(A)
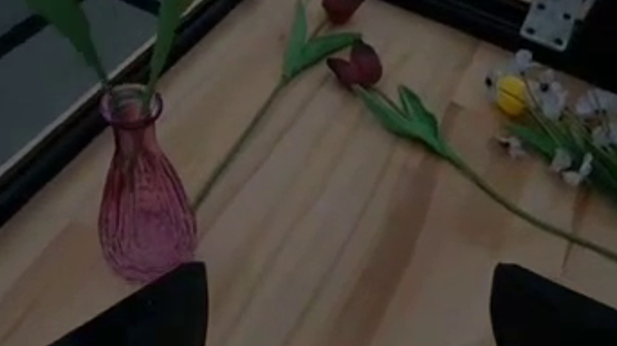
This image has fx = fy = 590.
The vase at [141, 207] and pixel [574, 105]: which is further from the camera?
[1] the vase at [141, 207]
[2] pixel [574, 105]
2
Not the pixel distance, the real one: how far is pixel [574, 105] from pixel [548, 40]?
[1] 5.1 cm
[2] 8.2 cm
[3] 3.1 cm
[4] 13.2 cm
2
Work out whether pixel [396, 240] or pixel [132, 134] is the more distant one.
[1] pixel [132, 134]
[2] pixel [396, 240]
2
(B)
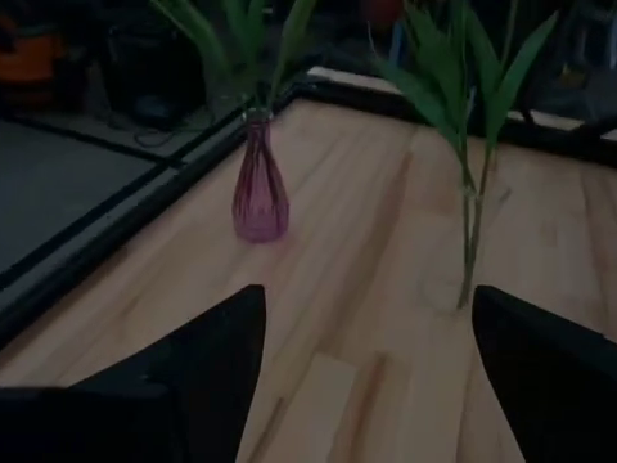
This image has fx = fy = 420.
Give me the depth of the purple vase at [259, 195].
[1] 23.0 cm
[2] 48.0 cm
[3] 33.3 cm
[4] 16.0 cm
2
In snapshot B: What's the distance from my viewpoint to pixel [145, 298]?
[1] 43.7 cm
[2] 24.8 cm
1
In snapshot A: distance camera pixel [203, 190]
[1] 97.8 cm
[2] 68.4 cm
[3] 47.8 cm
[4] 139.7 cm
3
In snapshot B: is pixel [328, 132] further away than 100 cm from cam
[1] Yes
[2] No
2
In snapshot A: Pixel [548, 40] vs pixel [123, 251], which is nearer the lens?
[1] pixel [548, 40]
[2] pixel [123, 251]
2
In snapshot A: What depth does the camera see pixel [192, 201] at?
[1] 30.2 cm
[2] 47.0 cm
2
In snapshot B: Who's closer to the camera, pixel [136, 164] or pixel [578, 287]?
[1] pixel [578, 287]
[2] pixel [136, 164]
1
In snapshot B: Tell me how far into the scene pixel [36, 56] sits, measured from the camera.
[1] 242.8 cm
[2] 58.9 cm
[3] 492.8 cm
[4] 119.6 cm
1
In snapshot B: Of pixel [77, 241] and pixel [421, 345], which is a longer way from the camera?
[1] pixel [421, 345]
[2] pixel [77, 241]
2
